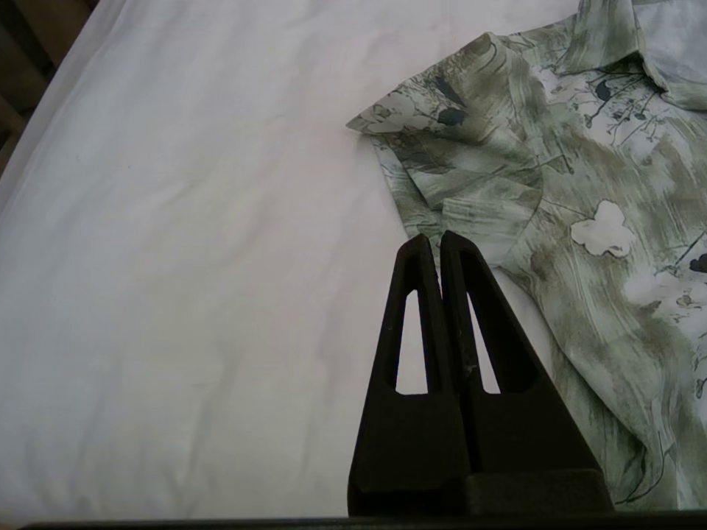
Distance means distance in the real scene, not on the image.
pixel (x=551, y=166) distance from pixel (x=455, y=29): 19.4 cm.
pixel (x=156, y=392) depth estimate: 28.2 cm.
pixel (x=455, y=29) vs pixel (x=551, y=166) closest: Pixel (x=551, y=166).
